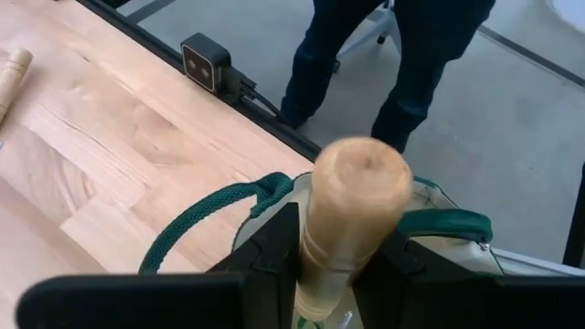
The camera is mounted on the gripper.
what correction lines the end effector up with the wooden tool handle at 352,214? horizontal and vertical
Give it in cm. right 0.1 / up 2.8
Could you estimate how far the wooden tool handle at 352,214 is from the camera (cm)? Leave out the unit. 5.7
